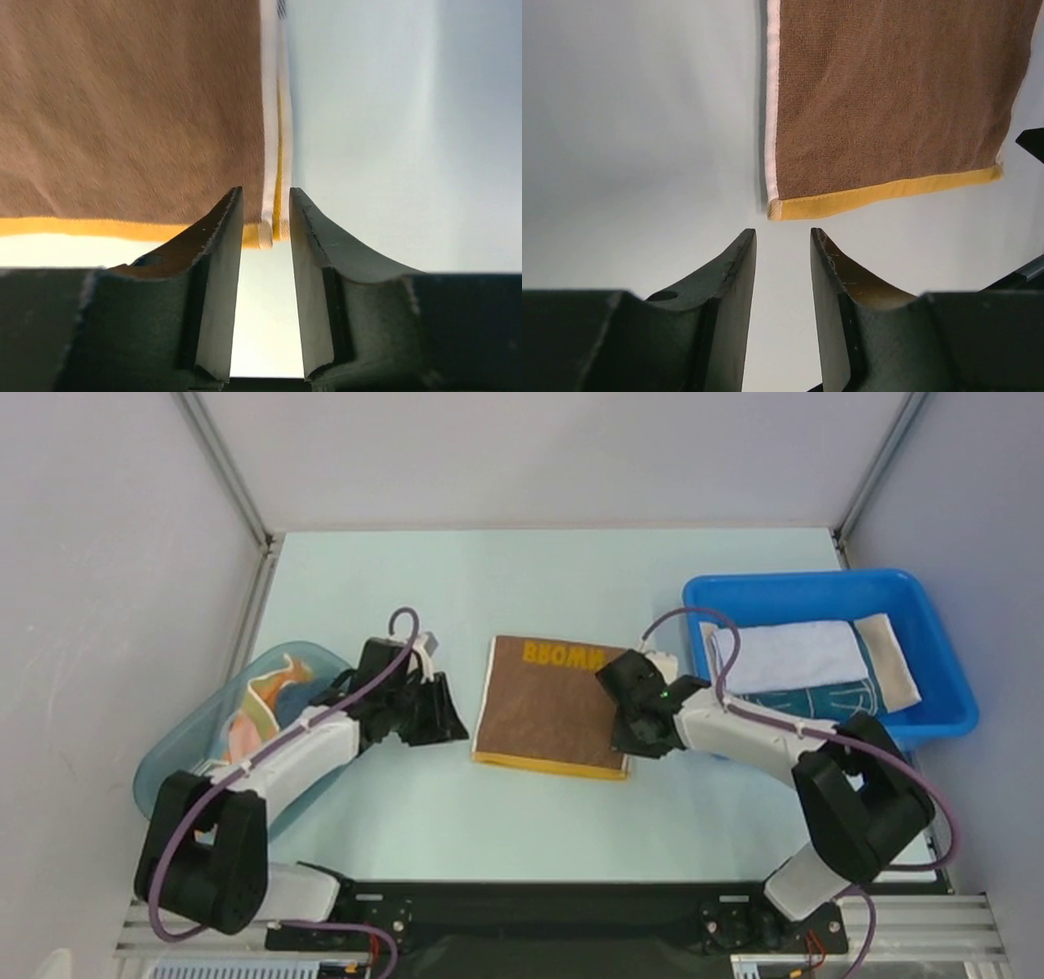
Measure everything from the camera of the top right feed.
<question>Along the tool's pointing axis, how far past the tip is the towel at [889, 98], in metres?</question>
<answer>0.113m</answer>
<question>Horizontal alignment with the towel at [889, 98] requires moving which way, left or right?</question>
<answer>Right</answer>
